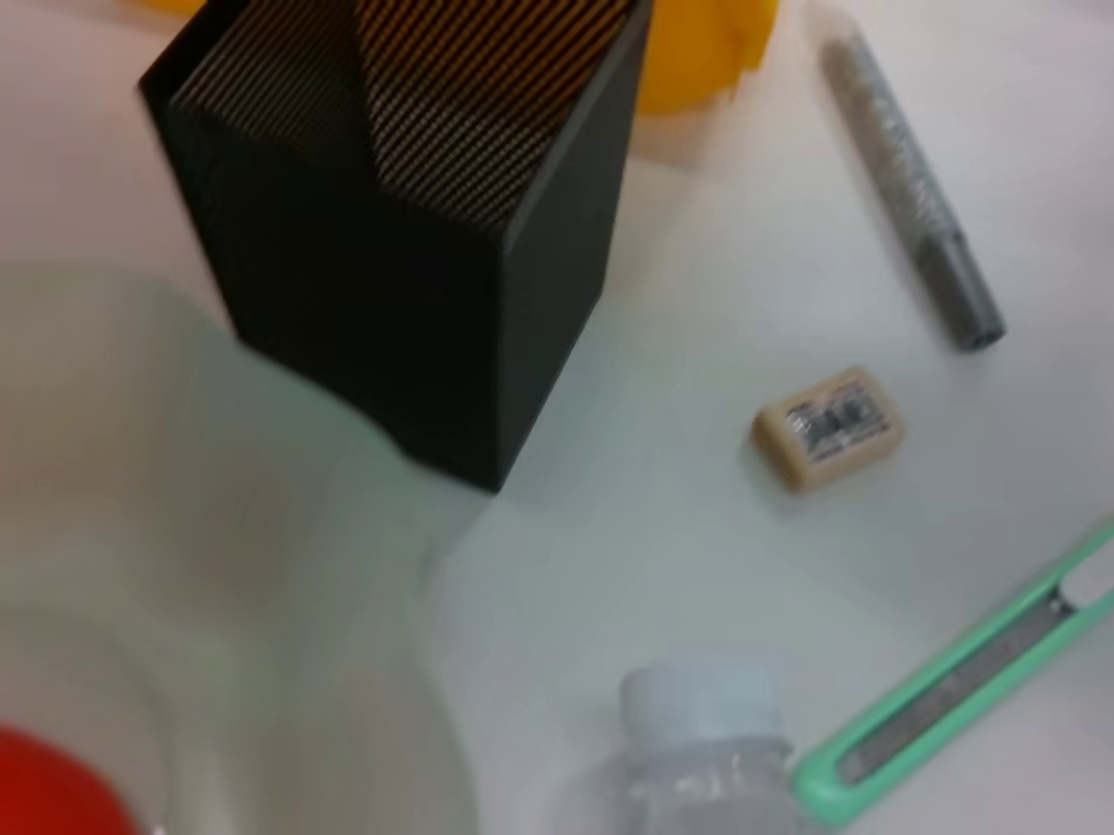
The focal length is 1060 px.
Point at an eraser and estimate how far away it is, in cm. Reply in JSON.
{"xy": [829, 427], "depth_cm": 27.1}
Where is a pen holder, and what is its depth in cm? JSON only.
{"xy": [401, 227], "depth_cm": 18.5}
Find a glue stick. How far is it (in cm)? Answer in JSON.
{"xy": [909, 183], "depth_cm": 31.0}
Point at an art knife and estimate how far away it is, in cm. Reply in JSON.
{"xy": [958, 679], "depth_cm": 25.0}
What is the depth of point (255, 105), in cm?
21.9
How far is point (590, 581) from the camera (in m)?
0.263
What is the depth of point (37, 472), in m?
0.251
